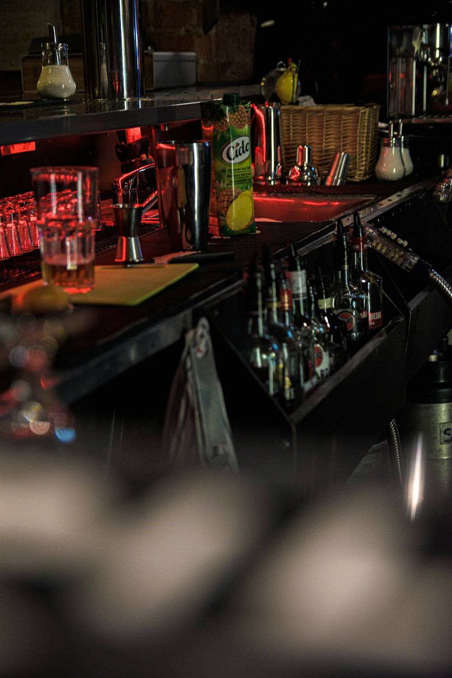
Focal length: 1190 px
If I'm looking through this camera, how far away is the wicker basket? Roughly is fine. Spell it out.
Three hundred twenty-one centimetres.
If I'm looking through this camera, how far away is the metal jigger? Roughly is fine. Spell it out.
One hundred ninety-six centimetres.
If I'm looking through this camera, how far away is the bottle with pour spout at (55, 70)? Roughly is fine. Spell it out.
Two hundred fifty-six centimetres.
